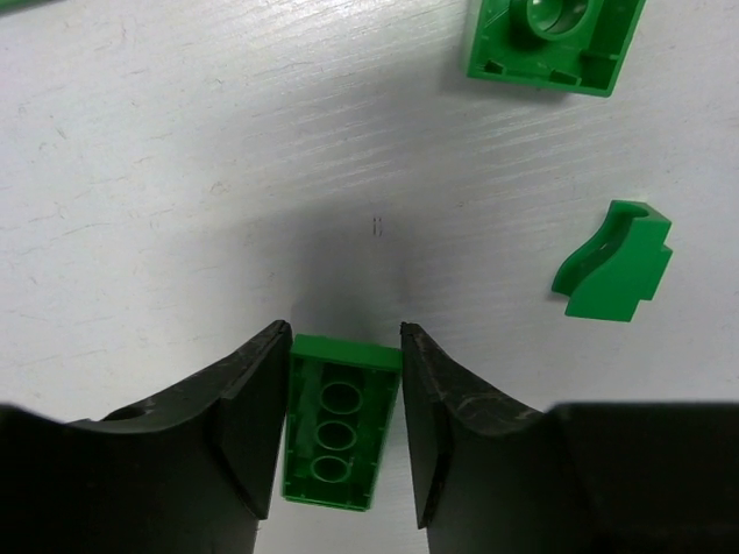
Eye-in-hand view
From the camera's point of view, which is nearer: the long dark green lego at pixel (x=335, y=423) or the upturned green brick at pixel (x=554, y=38)? Use a full sentence.
For the long dark green lego at pixel (x=335, y=423) versus the upturned green brick at pixel (x=554, y=38), closer to the camera is the upturned green brick.
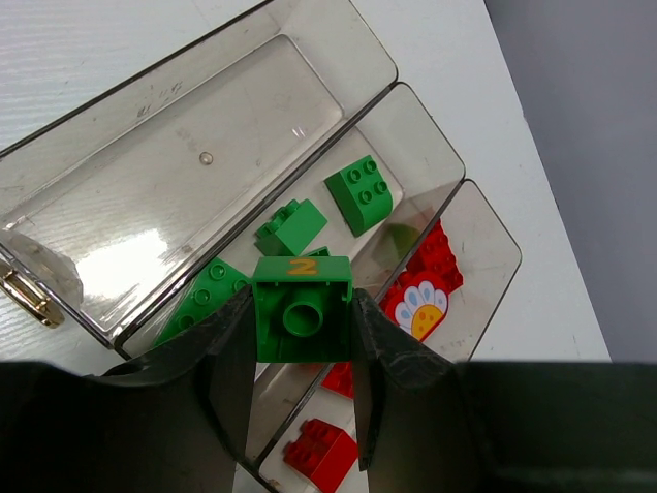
From the camera's point of view, which is nearer: the outer bin at pixel (x=204, y=133) or the point at (x=390, y=437)? Use a full sentence.
For the outer bin at pixel (x=204, y=133) versus the point at (x=390, y=437), closer to the camera is the point at (x=390, y=437).
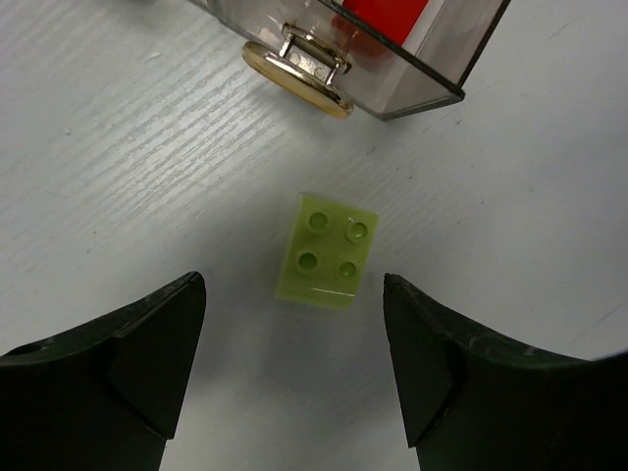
From the camera's point of view, which is nearer: the gold latch at pixel (x=299, y=72) or the pale yellow-green brick at pixel (x=329, y=250)? Use a full sentence.
For the gold latch at pixel (x=299, y=72) versus the pale yellow-green brick at pixel (x=329, y=250), closer to the camera is the gold latch.
